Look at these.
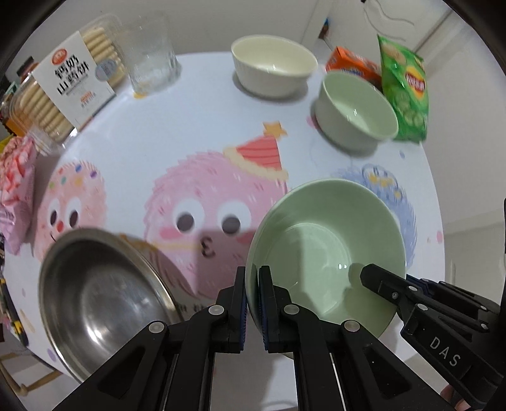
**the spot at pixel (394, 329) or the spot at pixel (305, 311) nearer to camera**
The spot at pixel (305, 311)

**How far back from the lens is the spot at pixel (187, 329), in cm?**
About 6.4 cm

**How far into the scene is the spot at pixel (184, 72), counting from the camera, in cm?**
About 21.9 cm

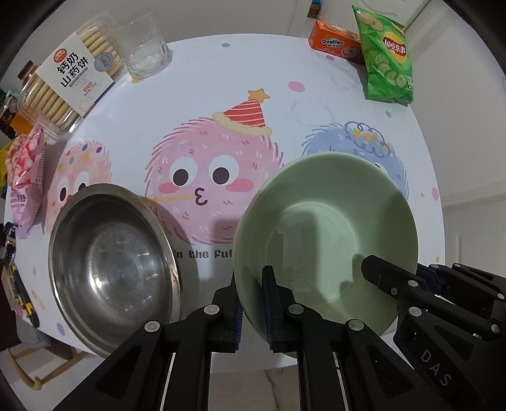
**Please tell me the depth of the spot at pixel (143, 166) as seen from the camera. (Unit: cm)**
About 19.7 cm

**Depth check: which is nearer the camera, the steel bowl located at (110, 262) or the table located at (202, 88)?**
The steel bowl

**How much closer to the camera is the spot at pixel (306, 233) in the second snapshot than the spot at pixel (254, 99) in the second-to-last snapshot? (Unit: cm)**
7.8 cm

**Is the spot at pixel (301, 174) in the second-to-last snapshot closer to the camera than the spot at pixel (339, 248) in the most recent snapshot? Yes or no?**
No

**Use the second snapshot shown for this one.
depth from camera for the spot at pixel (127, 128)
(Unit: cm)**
About 20.0 cm

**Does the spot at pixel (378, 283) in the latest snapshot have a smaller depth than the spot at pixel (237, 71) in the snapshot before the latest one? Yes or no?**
Yes

